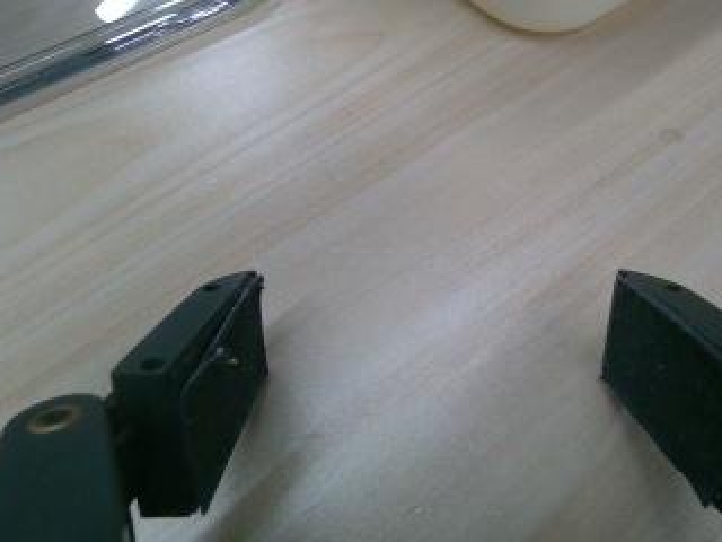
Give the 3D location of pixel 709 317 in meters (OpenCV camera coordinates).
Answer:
(0.049, 0.007, 0.066)

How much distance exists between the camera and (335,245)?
0.120 m

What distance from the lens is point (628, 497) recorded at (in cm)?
9.0

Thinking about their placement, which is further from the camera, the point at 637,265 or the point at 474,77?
the point at 474,77

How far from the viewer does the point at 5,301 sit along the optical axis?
0.380 ft

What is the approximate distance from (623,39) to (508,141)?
0.208ft

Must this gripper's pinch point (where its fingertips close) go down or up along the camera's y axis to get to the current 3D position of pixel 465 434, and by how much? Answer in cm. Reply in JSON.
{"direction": "down", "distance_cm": 2.5}

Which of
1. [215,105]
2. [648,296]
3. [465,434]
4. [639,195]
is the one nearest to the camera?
[648,296]

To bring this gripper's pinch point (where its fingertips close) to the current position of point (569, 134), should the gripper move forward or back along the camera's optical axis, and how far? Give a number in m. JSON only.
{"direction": "forward", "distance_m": 0.023}

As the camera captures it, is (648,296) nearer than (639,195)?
Yes

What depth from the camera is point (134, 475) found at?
0.216ft

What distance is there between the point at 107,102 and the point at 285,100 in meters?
0.052

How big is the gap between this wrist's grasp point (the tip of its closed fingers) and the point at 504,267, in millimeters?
20

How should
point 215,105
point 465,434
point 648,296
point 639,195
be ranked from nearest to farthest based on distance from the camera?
point 648,296 → point 465,434 → point 639,195 → point 215,105

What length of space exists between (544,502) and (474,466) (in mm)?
14

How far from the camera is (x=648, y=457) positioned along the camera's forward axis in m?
0.093

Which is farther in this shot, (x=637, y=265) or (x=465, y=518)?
(x=637, y=265)

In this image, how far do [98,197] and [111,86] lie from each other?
0.136ft

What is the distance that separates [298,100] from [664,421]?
4.78 inches

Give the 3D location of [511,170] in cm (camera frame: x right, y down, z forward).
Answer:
(4.0, -2.7, 12.9)

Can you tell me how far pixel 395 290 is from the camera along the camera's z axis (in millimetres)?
114

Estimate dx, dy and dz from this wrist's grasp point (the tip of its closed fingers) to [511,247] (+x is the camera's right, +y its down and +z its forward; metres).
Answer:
(0.021, -0.013, 0.005)

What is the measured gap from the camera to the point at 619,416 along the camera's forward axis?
3.83 inches

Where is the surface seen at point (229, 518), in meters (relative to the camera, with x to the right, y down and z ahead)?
(-0.024, 0.046, 0.092)

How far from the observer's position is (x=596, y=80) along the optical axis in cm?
14.6

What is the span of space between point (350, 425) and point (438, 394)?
0.019 meters

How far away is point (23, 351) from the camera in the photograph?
4.32 inches
